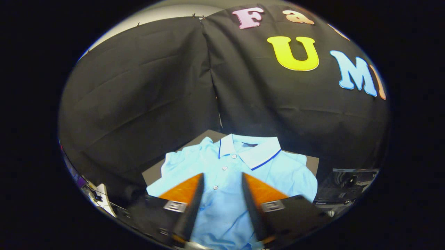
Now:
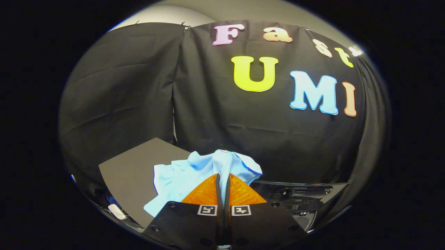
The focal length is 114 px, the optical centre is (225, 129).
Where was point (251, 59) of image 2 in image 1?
[288, 39]
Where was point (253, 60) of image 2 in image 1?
[290, 40]
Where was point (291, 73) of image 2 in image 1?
[331, 52]
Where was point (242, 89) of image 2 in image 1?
[289, 69]
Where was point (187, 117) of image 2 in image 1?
[234, 103]
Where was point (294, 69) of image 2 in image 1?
[331, 49]
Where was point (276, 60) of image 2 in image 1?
[312, 40]
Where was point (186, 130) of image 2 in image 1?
[235, 117]
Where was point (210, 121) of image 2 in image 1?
[260, 105]
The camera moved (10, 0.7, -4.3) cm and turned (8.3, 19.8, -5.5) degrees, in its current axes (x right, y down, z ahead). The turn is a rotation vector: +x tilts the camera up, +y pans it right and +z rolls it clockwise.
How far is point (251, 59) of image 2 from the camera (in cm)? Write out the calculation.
Same point in image 1: (288, 39)
Lens distortion: too large to triangulate
Estimated depth ~ 64.0 cm
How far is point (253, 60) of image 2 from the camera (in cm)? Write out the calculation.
Same point in image 1: (290, 40)
Lens distortion: too large to triangulate
Estimated depth ~ 64.1 cm
